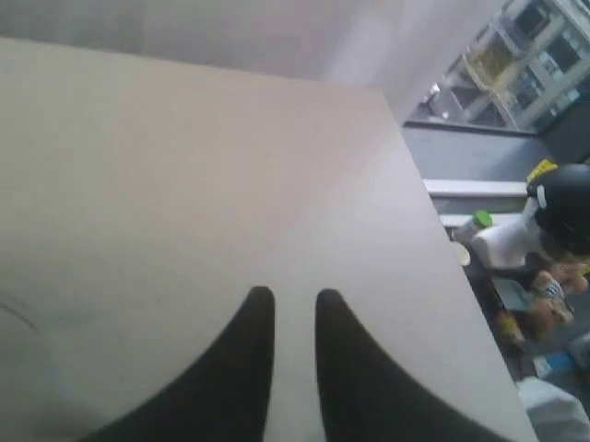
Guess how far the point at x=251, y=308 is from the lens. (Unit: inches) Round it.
about 4 in
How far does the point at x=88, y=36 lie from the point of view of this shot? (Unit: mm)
about 432 mm
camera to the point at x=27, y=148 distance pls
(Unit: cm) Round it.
about 32 cm
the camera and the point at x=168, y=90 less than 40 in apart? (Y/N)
Y
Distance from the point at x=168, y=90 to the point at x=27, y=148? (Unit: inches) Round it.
about 5 in
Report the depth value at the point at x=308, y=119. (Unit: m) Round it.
about 0.46 m
